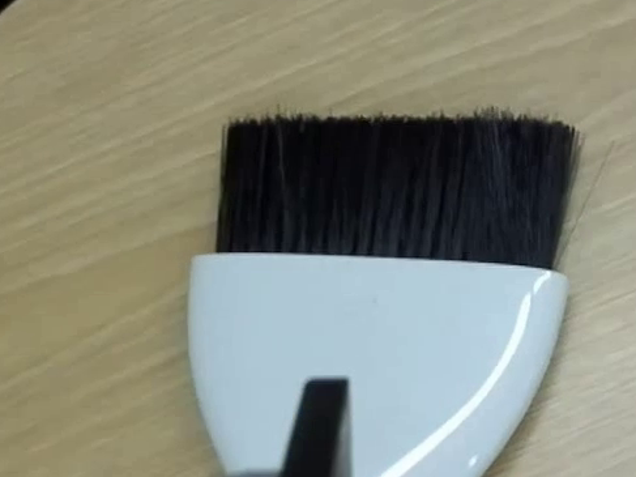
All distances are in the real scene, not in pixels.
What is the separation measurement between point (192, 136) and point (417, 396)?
166mm

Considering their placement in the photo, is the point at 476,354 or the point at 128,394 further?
the point at 128,394

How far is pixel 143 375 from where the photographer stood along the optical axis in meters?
0.401

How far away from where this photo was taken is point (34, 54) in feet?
1.538

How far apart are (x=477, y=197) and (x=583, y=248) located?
4.6 centimetres

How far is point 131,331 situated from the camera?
409 mm

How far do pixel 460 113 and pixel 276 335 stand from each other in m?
0.122

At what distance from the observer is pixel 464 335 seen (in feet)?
1.102

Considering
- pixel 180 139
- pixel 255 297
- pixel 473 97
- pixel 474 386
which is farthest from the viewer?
pixel 180 139

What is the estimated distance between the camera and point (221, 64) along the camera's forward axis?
0.438 meters

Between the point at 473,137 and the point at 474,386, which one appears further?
the point at 473,137

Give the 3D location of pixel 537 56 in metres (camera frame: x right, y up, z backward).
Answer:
(0.091, 0.075, -0.393)

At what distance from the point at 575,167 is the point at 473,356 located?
0.092m

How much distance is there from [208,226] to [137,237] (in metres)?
0.032

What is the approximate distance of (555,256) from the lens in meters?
0.361

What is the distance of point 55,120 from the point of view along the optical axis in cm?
45.3

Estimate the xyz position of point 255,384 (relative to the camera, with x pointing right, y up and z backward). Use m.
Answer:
(-0.022, -0.053, -0.346)

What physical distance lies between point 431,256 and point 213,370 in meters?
0.091

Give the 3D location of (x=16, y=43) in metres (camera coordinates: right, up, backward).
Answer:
(-0.139, 0.090, -0.473)

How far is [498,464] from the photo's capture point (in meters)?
0.345

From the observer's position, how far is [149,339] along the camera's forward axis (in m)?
0.405

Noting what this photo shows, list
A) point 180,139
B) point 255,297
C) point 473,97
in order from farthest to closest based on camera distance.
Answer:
point 180,139 > point 473,97 > point 255,297
